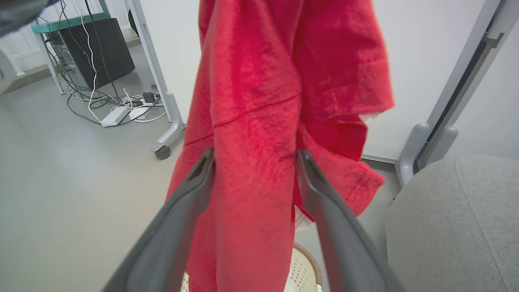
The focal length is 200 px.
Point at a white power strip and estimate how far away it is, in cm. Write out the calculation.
Pixel: (138, 112)
Edges: (129, 116), (150, 111)
Size in the image = sqrt((150 - 129)**2 + (116 - 111)**2) = 22 px
Physical size ~ 12.5 cm
Depth = focal length * physical size / size in the image = 200 * 12.5 / 22 = 113.6 cm
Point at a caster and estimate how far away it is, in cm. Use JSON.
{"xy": [163, 153], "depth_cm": 87.1}
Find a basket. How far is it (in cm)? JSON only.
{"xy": [305, 271], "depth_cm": 40.9}
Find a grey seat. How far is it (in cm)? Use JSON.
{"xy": [453, 216], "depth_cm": 27.9}
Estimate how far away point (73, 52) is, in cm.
136.6
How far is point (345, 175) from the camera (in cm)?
12.6
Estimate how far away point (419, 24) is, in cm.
45.9
